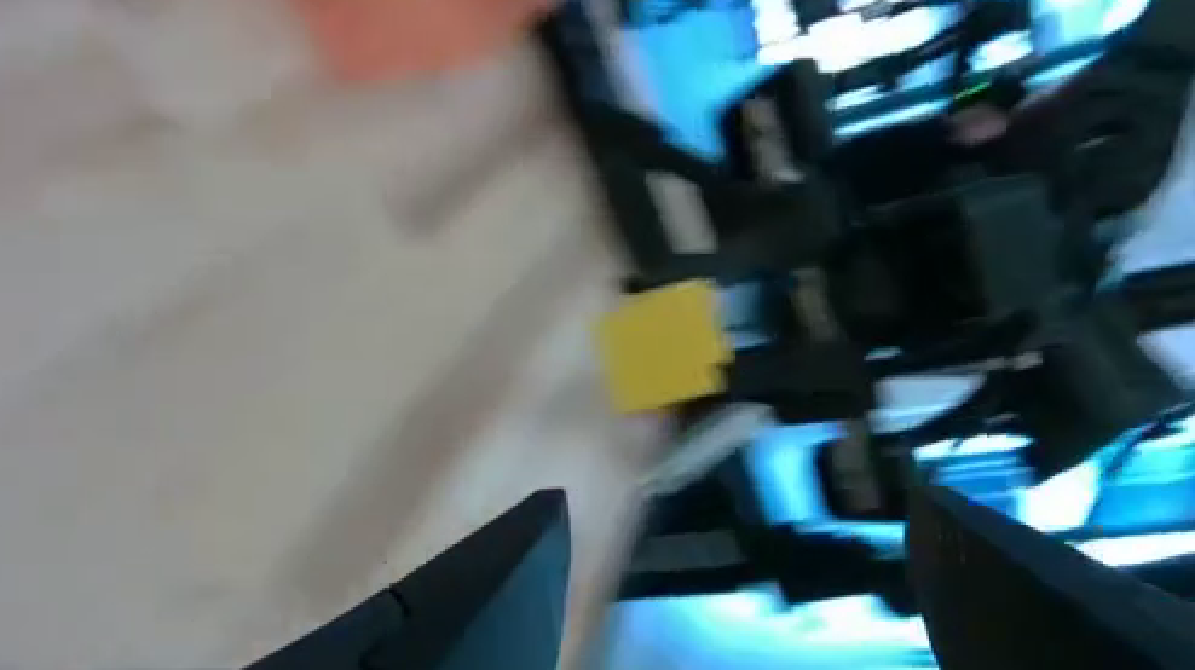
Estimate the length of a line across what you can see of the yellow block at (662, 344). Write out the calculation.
True span ~ 3.8 cm
Endpoints: (650, 293), (677, 403)
Span in pixels = sqrt((677 - 650)**2 + (403 - 293)**2) = 113 px
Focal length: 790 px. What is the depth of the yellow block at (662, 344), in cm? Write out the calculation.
Distance from the camera = focal length * true span / span in pixels = 790 * 3.8 / 113 = 26.6 cm
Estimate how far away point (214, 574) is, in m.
0.252
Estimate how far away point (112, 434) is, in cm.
23.0
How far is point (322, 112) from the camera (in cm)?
32.9
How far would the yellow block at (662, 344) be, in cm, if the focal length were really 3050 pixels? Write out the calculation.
Distance from the camera = focal length * true span / span in pixels = 3050 * 3.8 / 113 = 102.6 cm
